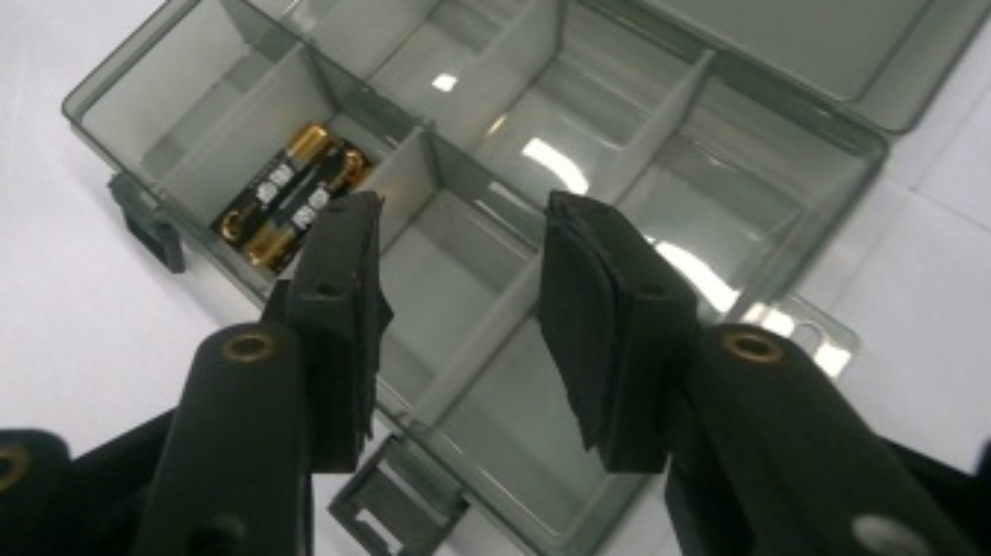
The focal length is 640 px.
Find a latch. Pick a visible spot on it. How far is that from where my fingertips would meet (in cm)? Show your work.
Where the fingertips would meet: at (460, 266), depth ≈ 11.2 cm
Latch: at (401, 504), depth ≈ 15.6 cm
Forward = object depth - fingertip depth = 15.6 - 11.2 = 4.4 cm
Right of the fingertips ≈ -1.1 cm
Down from the fingertips ≈ 6.1 cm
Total distance = √(forward² + right² + down²) = √(4.4² + (-1.1)² + 6.1²) = 7.6 cm
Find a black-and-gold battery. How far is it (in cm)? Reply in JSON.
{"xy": [239, 222], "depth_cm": 20.4}
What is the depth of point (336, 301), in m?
0.08
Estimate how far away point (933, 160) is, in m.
0.19
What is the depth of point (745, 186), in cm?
19.7
